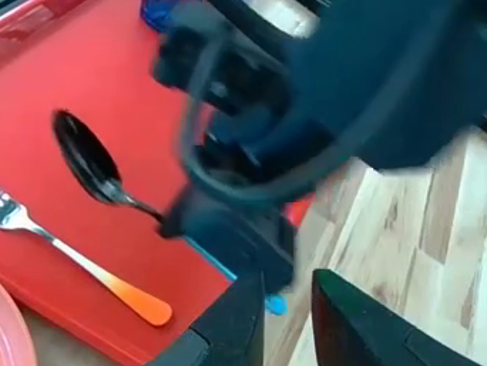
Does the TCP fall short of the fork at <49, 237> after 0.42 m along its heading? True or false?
false

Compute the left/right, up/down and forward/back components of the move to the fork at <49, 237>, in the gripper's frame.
0.173 m to the left, 0.090 m down and 0.243 m forward

